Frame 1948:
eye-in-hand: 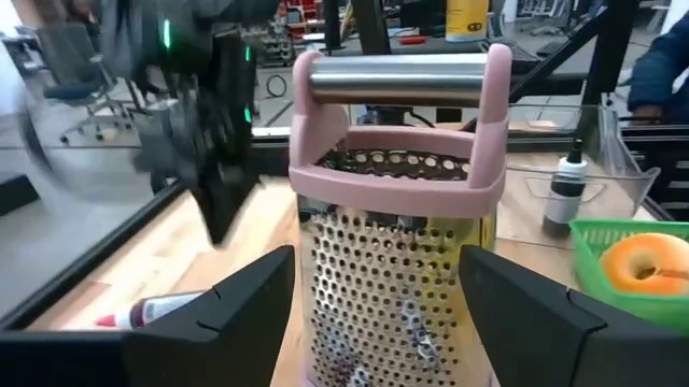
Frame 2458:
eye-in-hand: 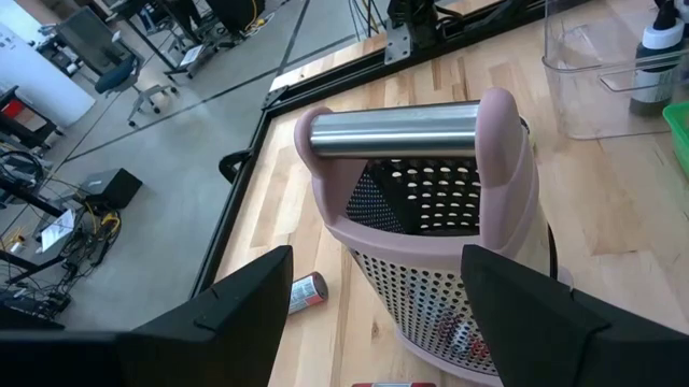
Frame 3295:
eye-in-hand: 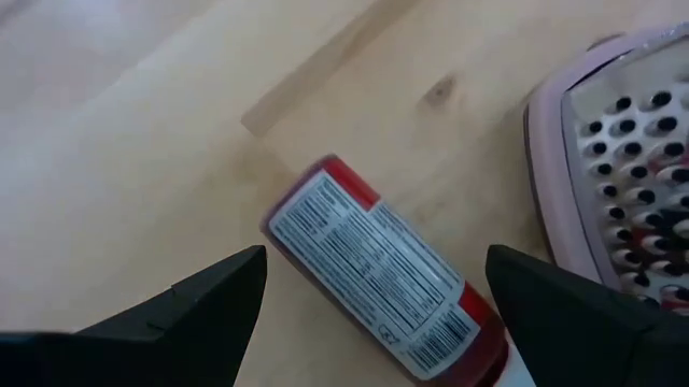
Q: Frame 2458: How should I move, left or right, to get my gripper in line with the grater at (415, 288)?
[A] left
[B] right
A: B
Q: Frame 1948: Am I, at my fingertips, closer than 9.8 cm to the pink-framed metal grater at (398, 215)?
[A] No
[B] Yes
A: B
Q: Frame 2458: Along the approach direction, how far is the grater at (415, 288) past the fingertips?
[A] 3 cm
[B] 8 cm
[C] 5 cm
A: B
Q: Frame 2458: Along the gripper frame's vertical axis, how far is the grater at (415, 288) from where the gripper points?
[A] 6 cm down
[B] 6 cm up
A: A
